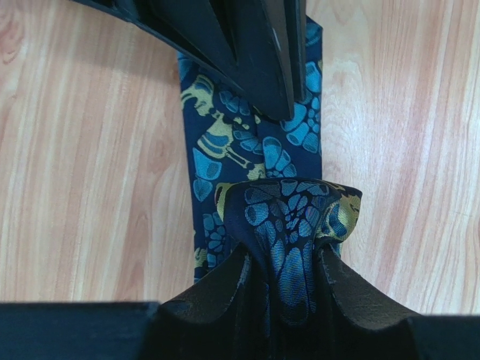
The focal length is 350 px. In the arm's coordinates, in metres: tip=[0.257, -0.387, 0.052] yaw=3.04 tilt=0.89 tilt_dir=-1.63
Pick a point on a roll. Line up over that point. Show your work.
Roll: at (292, 212)
Spot straight below the gripper: (286, 241)
Offset right in the picture ≈ 0.004 m
Offset up in the picture ≈ 0.013 m
Picture right, in the arm's axes = (cos(yaw), sin(yaw)) = (cos(3.04), sin(3.04)) = (-0.995, 0.101)
Picture up, in the arm's axes = (-sin(yaw), cos(yaw)) = (-0.101, -0.995)
Move = offset right * picture right + offset up * picture up = 0.004 * (-0.995, 0.101) + 0.013 * (-0.101, -0.995) = (-0.005, -0.013) m
Target = tip + move = (0.257, -0.387) + (-0.005, -0.013) = (0.252, -0.400) m
Distance to move = sqrt((-0.005)^2 + (-0.013)^2) = 0.014 m
Lined up already (within 0.02 m)? 0.014 < 0.02, so yes
